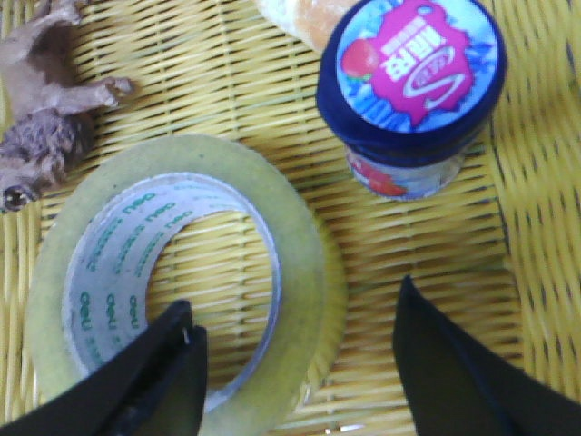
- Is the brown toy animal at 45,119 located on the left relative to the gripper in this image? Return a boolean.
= true
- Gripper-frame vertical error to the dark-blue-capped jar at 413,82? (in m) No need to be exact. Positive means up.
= 0.06
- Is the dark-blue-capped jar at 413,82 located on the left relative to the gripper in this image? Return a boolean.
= false
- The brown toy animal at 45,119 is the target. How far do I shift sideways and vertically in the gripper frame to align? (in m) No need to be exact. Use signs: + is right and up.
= [-0.11, 0.04]
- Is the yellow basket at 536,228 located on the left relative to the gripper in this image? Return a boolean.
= false
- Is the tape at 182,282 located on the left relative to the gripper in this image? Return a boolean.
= true
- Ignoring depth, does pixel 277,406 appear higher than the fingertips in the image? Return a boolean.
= false
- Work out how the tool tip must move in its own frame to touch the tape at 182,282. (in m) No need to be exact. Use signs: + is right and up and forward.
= [-0.05, -0.03, 0.08]
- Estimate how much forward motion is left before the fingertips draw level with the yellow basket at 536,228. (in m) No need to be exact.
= 0.05
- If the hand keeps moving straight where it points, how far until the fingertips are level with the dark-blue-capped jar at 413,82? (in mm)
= 23
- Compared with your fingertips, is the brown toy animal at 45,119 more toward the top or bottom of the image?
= top
